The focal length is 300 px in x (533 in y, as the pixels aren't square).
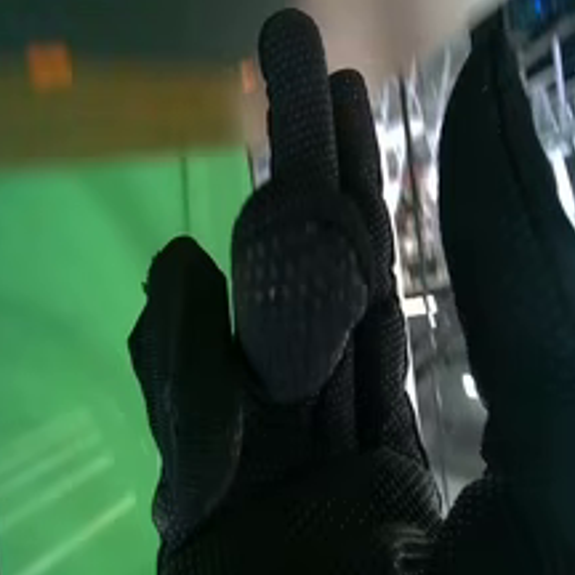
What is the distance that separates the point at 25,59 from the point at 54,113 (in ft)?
0.161

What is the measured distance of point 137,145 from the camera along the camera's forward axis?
30.7cm

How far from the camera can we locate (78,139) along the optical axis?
26.4 centimetres

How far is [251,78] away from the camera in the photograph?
291mm

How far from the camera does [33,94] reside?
204 millimetres

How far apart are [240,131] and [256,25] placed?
15.2 cm

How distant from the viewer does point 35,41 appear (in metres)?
0.174

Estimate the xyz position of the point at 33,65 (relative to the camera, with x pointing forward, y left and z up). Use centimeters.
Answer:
(18.6, 15.9, 7.8)

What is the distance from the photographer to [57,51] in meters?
0.185

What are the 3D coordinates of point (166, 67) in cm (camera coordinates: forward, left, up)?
(23.6, 9.6, 9.8)

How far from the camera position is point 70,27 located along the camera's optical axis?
0.175 meters

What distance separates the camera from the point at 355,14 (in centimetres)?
26.9

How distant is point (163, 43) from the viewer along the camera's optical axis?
21.4cm

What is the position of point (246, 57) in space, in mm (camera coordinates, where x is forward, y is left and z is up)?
(259, 36, 112)
